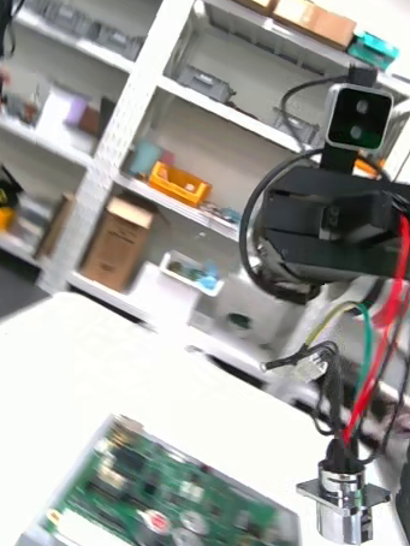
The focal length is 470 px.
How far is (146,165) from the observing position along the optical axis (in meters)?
2.55

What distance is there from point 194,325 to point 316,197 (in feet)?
7.82

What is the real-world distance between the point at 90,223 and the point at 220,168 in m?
0.81

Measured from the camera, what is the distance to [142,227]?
248.2cm

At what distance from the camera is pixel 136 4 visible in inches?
97.27

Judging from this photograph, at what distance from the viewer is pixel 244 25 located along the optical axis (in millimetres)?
2173

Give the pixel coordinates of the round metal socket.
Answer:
[344,487]

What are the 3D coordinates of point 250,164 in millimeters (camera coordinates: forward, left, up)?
(2692, -263, 630)

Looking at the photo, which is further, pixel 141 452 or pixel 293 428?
pixel 293 428

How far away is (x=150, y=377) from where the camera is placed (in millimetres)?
859

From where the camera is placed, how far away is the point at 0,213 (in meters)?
2.55

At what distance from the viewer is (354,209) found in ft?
0.95

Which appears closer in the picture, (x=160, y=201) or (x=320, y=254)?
(x=320, y=254)

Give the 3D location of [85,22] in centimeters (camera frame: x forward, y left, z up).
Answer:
(220.0, 57.6, 121.4)

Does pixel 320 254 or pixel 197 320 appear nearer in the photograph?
pixel 320 254

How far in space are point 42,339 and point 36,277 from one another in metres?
1.87

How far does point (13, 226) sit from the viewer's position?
103.57 inches

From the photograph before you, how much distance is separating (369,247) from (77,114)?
2533 mm
